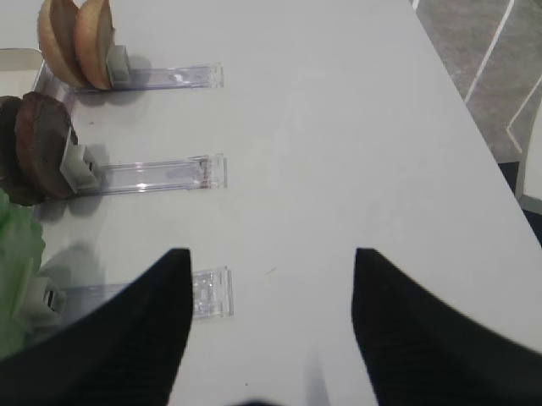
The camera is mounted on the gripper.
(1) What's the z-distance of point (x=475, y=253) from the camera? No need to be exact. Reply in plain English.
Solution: Measured from the camera, point (x=475, y=253) is 14 in away.
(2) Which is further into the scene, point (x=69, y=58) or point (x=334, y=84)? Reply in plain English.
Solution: Between point (x=69, y=58) and point (x=334, y=84), the one lying at greater depth is point (x=334, y=84).
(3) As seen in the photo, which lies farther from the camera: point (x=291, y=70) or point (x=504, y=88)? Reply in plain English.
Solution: In this photo, of point (x=291, y=70) and point (x=504, y=88), the more distant one is point (x=504, y=88).
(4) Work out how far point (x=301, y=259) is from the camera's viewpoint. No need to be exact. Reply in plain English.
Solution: Point (x=301, y=259) lies at roughly 13 in from the camera.
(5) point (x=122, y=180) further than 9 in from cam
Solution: Yep.
